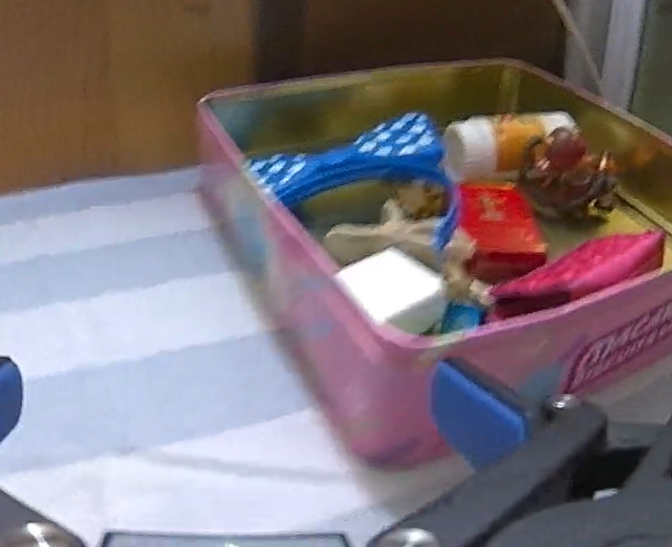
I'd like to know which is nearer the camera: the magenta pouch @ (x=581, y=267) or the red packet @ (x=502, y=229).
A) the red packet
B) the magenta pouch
B
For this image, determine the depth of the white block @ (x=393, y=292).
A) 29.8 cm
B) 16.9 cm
A
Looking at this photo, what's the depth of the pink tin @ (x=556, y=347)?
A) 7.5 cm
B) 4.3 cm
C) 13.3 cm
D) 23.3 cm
D
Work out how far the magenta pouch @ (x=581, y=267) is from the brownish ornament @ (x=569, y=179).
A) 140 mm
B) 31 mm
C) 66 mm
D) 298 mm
A
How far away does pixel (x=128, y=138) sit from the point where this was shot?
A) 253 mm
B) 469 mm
B
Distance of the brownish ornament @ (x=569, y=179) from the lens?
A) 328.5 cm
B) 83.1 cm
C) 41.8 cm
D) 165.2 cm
C
